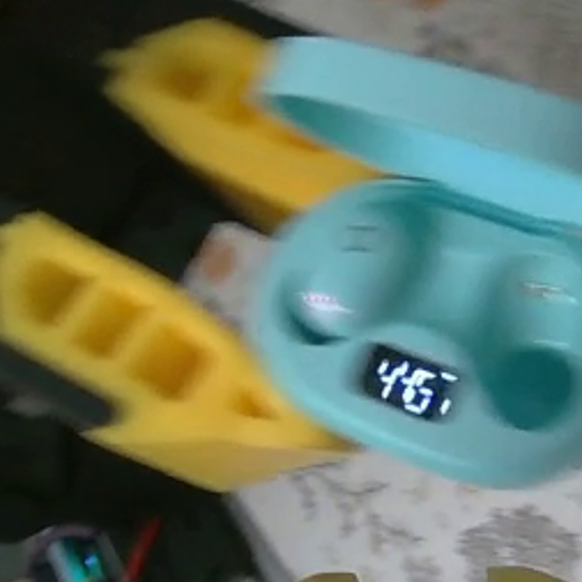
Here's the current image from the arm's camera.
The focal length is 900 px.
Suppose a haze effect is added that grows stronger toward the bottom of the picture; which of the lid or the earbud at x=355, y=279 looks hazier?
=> the earbud
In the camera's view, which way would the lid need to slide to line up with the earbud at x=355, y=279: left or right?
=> left
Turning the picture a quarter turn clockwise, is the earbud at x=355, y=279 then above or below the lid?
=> above
